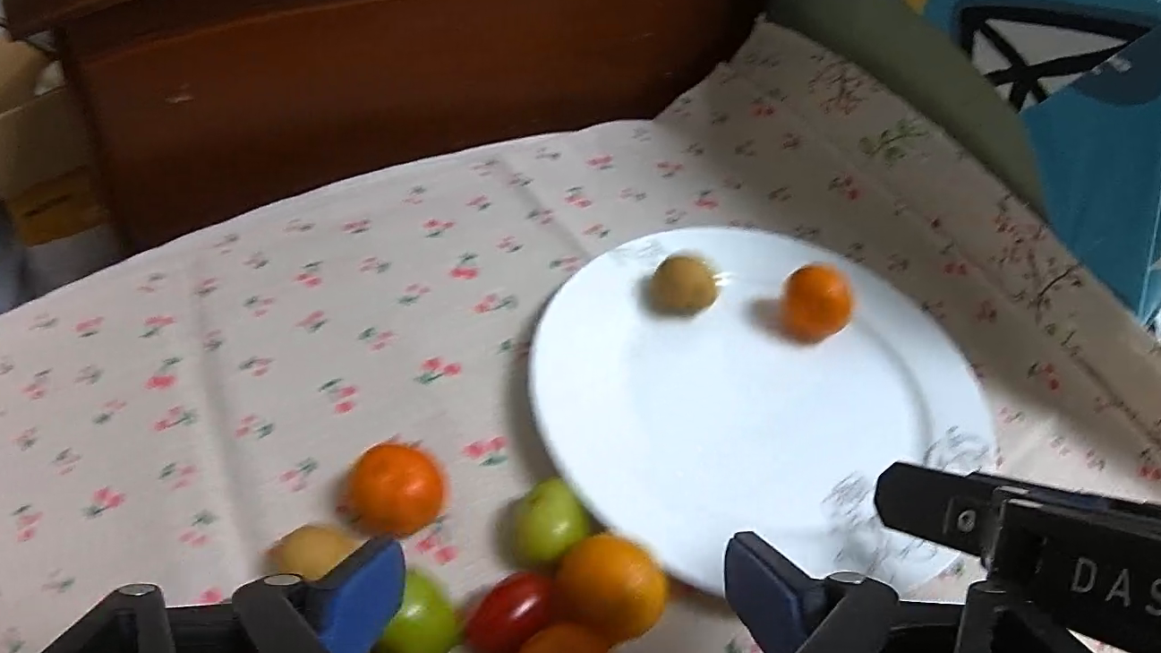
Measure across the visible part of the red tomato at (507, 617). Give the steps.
True span ≈ 3.3 cm
Endpoints: (472, 649), (550, 579)
Span in the image = √((550 − 472)² + (649 − 579)²) = 105 px
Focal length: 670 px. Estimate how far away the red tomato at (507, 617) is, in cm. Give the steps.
Distance = focal length × true span ÷ span in the image = 670 × 3.3 ÷ 105 = 21.1 cm
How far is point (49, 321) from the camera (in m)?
0.278
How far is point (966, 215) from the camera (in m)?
0.300
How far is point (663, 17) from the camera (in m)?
0.392
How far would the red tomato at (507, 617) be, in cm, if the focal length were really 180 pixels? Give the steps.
Distance = focal length × true span ÷ span in the image = 180 × 3.3 ÷ 105 = 5.7 cm
